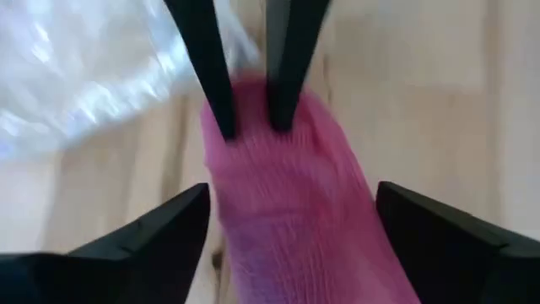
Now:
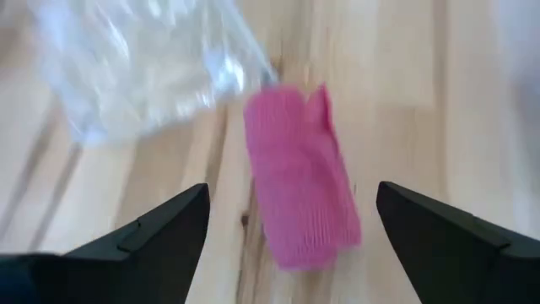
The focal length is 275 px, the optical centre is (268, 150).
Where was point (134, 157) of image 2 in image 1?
[60, 172]
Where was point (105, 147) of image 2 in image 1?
[18, 159]
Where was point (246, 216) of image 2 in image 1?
[219, 255]
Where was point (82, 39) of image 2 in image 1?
out of view
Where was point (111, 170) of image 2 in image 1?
[29, 191]
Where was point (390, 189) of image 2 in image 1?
on the gripper
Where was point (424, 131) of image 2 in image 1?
[466, 122]
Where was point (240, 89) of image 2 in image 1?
hidden
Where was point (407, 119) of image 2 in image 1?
[440, 106]
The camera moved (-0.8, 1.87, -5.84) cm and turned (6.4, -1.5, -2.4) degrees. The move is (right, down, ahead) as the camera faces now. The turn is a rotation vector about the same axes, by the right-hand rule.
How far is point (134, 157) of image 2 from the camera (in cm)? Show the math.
Same point in image 1: (60, 172)
Lens distortion: small
Corrected for the turn = (60, 172) rotated by (-6.4, 1.5, 2.4) degrees = (67, 194)
Parallax in x = 67 − 134 = -67 px
Pixels from centre = 67 − 268 = -201 px
Depth = (focal length × move right − pixels from centre × move ahead) / parallax = (275 × (-0.8) − (-201) × (-5.84)) / (-67) = (-220 − 1173.84) / (-67) = -1393.84 / (-67) = 20.8 cm
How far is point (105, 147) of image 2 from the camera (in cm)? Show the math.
Same point in image 1: (18, 159)
Lens distortion: small
Corrected for the turn = (18, 159) rotated by (-6.4, 1.5, 2.4) degrees = (28, 179)
Parallax in x = 28 − 105 = -77 px
Pixels from centre = 28 − 268 = -240 px
Depth = (focal length × move right − pixels from centre × move ahead) / parallax = (275 × (-0.8) − (-240) × (-5.84)) / (-77) = (-220 − 1401.6) / (-77) = -1621.6 / (-77) = 21.1 cm
